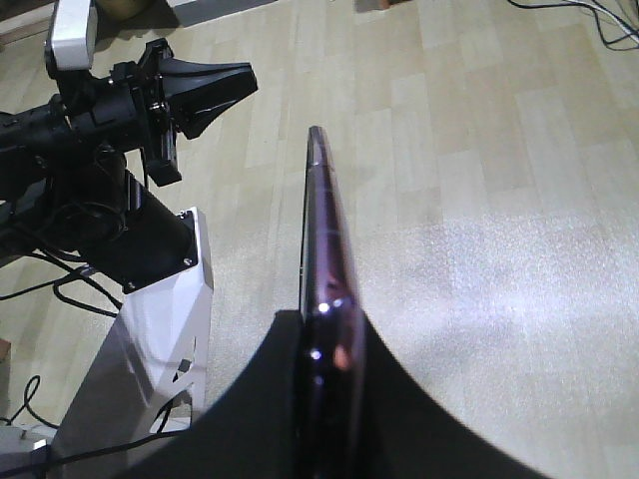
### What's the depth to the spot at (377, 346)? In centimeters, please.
9.9 centimeters

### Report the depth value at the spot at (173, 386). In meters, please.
0.545 meters

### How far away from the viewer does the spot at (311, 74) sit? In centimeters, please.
186.0 centimeters

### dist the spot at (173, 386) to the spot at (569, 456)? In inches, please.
31.7 inches

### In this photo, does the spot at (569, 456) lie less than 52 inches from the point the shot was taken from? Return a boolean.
true

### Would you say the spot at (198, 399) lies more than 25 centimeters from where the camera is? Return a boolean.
true

